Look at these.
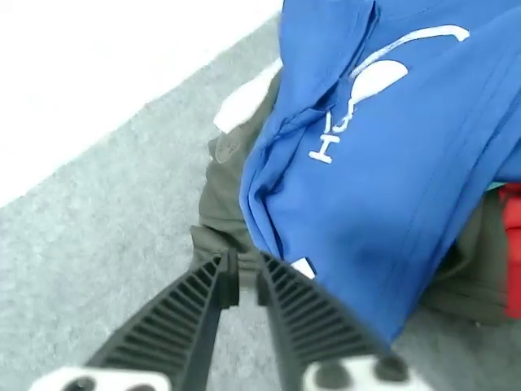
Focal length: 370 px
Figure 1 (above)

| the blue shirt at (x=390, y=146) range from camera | 9.2in. |
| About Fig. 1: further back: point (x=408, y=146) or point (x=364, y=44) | Point (x=364, y=44). |
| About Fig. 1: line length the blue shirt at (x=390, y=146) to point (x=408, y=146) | 0.4in. |
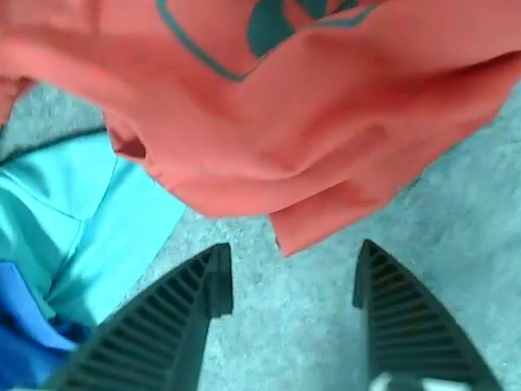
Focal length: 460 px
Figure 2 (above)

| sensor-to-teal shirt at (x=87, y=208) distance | 9.0in. |
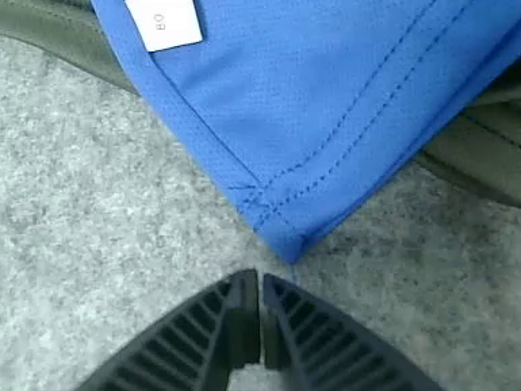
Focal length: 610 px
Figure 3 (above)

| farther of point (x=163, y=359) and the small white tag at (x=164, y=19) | The small white tag at (x=164, y=19). |
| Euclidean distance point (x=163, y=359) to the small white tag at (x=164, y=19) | 3.1in. |
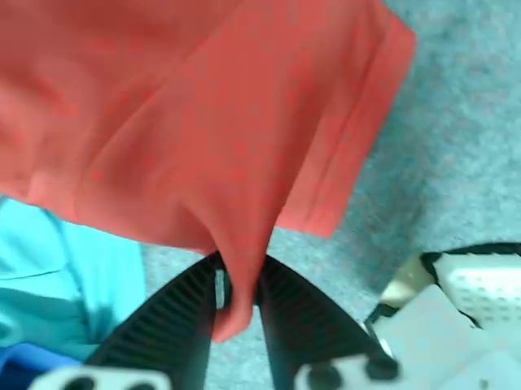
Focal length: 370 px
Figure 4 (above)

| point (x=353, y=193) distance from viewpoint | 7.7in. |
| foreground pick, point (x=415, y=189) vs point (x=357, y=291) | Point (x=415, y=189). |
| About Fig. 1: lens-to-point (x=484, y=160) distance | 8.2in. |
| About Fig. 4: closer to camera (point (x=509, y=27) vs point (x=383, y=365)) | Point (x=383, y=365). |
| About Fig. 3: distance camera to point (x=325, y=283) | 6.4in. |
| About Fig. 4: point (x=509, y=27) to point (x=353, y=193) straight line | 3.9in. |
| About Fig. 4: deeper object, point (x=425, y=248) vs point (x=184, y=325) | Point (x=425, y=248). |
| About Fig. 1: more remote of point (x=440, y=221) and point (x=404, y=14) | Point (x=404, y=14). |
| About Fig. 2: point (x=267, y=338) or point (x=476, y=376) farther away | Point (x=267, y=338). |
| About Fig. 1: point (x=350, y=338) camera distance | 3.4in. |
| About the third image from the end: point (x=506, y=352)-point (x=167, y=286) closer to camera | Point (x=167, y=286). |
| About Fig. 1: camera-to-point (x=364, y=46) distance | 10.8in. |
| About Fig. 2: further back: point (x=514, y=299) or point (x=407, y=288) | Point (x=514, y=299). |
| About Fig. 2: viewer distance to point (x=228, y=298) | 4.9in. |
